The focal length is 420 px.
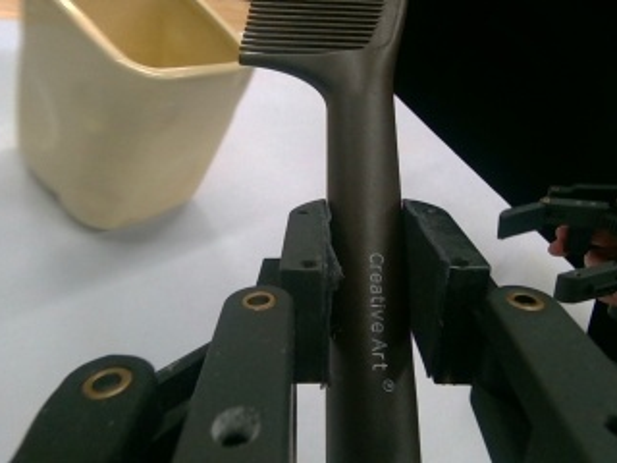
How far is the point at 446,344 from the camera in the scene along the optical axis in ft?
0.253

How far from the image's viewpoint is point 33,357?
18.7 cm

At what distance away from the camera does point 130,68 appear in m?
0.164

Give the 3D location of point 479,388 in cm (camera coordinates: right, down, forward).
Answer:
(3.1, 2.9, 7.6)

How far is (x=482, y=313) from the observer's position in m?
0.072

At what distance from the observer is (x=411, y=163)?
0.477m

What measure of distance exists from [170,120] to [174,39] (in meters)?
0.088

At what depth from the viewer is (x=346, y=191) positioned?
0.313 feet

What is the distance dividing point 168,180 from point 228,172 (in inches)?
3.87

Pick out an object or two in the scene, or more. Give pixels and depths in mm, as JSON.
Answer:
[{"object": "cup", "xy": [120, 107], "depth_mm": 178}]

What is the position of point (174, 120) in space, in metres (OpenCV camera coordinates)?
(-0.060, -0.050, 0.190)

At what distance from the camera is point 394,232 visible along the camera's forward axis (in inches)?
3.68

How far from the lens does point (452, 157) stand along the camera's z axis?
542 mm

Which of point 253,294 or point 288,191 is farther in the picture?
point 288,191

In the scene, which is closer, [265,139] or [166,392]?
[166,392]

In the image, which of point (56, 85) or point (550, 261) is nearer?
point (56, 85)

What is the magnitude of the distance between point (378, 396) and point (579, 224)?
323 mm

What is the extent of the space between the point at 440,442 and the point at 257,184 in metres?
0.223
